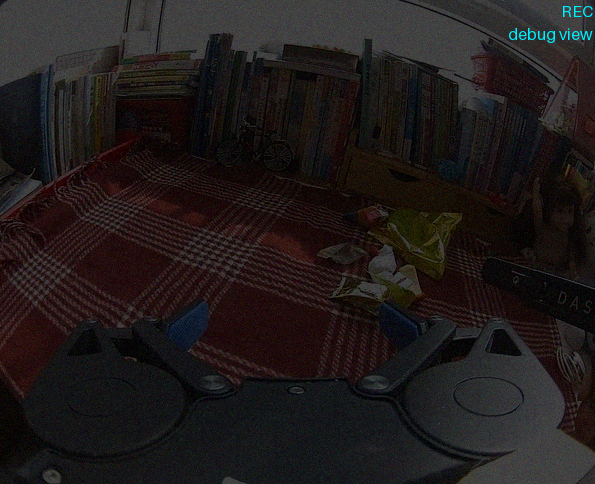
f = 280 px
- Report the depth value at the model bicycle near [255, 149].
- 60.5 centimeters.
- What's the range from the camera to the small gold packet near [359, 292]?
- 31.3 centimeters.
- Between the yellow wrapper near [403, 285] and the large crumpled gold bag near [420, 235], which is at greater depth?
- The large crumpled gold bag.
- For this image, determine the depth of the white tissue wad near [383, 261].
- 35.2 centimeters.
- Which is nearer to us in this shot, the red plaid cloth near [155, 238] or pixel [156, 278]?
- Pixel [156, 278].
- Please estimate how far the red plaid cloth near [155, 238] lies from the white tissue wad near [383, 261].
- 30.9 centimeters.
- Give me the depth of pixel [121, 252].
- 31.5 centimeters.
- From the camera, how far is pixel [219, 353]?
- 24.1 centimeters.
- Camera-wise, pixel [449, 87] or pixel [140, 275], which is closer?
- Pixel [140, 275].
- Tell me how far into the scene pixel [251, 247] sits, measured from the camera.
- 37.3 centimeters.
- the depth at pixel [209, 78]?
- 51.3 centimeters.
